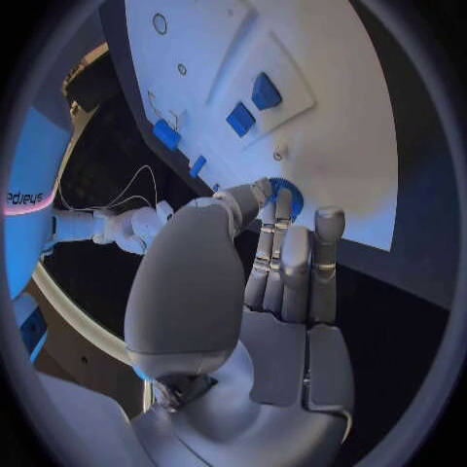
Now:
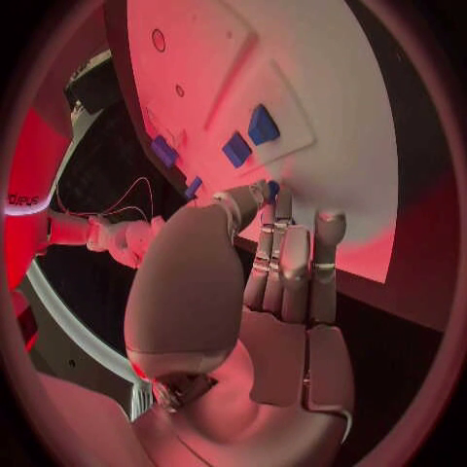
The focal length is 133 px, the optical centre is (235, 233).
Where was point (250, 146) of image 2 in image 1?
[253, 115]
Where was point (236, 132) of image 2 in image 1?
[240, 103]
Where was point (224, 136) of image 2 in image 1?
[227, 108]
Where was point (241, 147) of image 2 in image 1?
[245, 116]
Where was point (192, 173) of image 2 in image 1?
[195, 153]
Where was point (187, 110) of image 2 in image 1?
[189, 88]
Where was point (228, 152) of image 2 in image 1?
[232, 121]
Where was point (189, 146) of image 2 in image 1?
[192, 124]
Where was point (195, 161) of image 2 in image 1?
[198, 139]
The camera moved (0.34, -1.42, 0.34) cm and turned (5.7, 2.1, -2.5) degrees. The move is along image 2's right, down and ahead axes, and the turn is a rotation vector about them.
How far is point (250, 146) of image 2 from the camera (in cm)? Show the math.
Same point in image 1: (253, 115)
Lens distortion: too large to triangulate
Estimated depth ≈ 11.6 cm
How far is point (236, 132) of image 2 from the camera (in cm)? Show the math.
Same point in image 1: (240, 103)
Lens distortion: too large to triangulate
Estimated depth ≈ 11.1 cm
